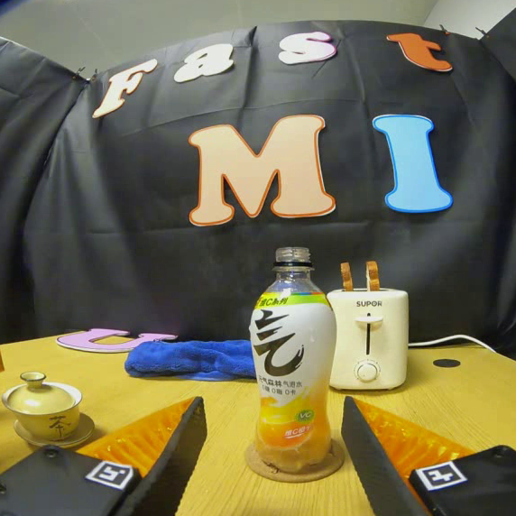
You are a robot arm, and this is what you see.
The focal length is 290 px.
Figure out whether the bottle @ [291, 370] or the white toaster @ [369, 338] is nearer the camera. bottle
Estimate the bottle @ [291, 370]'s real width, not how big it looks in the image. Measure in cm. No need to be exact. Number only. 6
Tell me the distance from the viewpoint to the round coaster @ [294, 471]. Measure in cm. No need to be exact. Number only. 20
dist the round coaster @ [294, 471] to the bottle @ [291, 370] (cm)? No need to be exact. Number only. 12
